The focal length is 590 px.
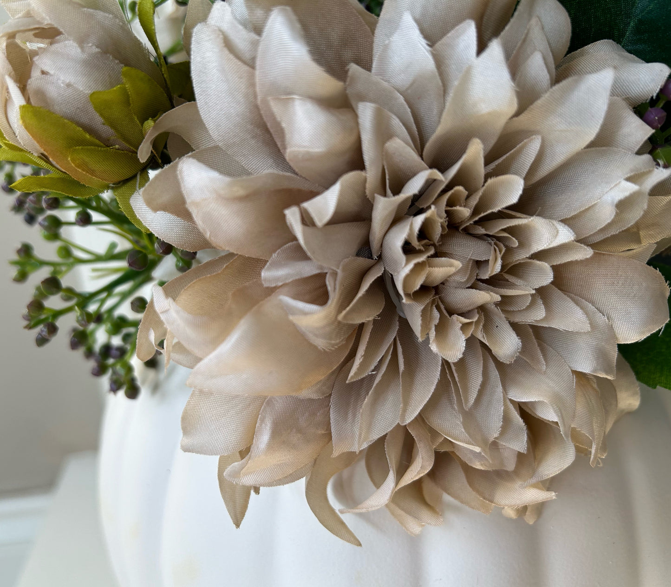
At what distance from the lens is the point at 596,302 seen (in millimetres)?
216

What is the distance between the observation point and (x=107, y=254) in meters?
0.34

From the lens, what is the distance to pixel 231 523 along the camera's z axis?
299 millimetres

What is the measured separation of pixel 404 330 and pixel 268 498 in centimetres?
14

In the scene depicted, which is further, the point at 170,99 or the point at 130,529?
the point at 130,529

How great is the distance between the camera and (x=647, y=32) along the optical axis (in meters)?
0.25

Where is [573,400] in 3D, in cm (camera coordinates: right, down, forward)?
(9, 4, 22)

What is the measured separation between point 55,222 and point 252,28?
183mm

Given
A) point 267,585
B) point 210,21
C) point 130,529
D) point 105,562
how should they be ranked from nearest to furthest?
1. point 210,21
2. point 267,585
3. point 130,529
4. point 105,562

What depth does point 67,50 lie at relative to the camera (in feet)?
0.71

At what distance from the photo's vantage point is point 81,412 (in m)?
0.71

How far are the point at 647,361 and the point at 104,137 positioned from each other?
0.83ft

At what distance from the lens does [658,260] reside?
13.8 inches

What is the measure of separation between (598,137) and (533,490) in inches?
5.6

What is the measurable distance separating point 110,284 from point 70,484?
1.46ft

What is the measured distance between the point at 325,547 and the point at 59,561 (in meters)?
0.45

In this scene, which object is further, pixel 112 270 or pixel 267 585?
pixel 112 270

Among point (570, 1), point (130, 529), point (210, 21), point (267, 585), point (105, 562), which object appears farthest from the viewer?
point (105, 562)

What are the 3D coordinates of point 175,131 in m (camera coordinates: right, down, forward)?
(-0.06, -0.06, 0.21)

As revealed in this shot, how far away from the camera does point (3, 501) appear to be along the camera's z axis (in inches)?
28.3

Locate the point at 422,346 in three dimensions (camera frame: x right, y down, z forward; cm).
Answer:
(3, 2, 22)

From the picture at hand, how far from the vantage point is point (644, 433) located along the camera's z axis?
32 centimetres

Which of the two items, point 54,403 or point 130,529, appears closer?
point 130,529
